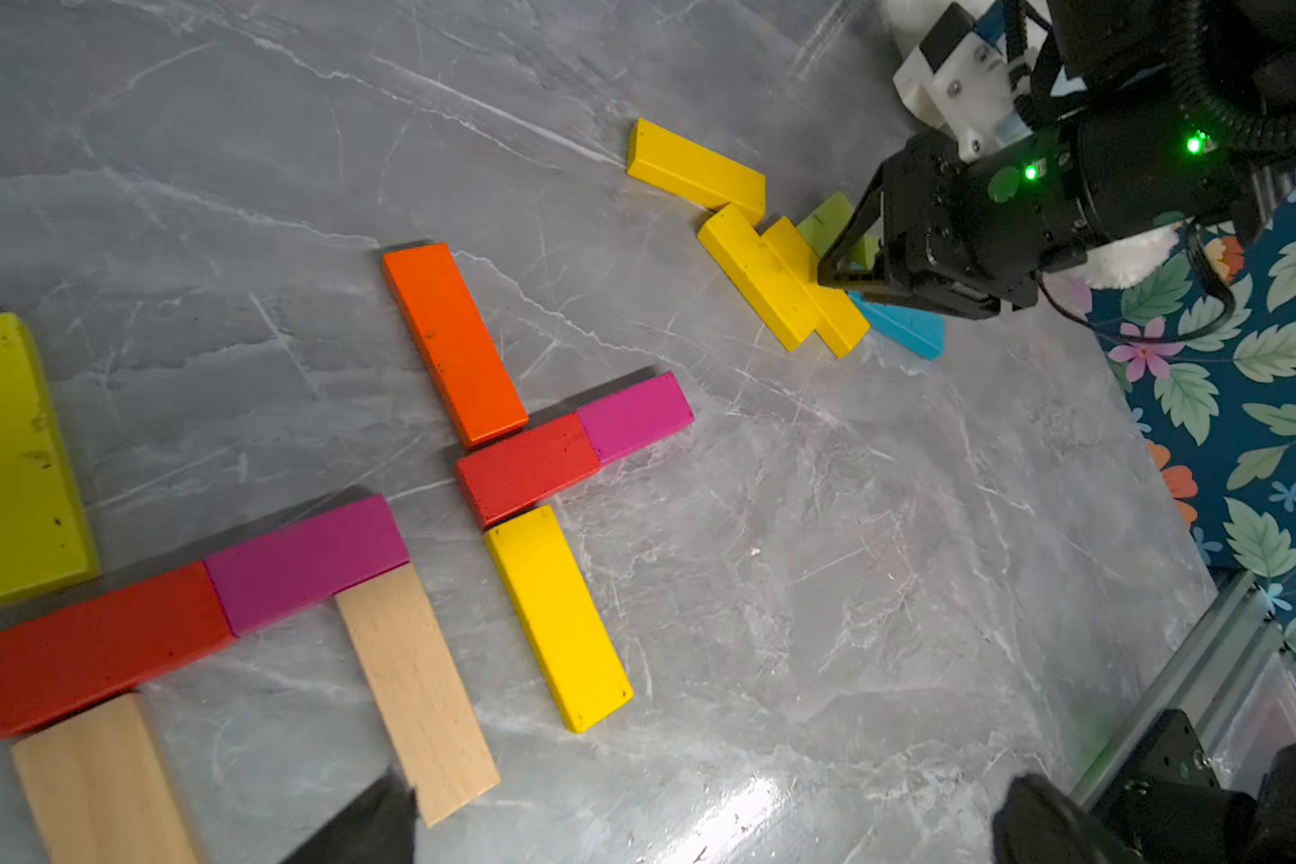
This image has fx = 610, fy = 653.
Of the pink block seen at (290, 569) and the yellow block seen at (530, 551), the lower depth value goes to the pink block.
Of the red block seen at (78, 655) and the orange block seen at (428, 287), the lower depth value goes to the red block.
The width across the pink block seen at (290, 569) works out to 30 mm.
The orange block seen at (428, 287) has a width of 30 mm.
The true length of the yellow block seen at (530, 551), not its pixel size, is 91 mm.
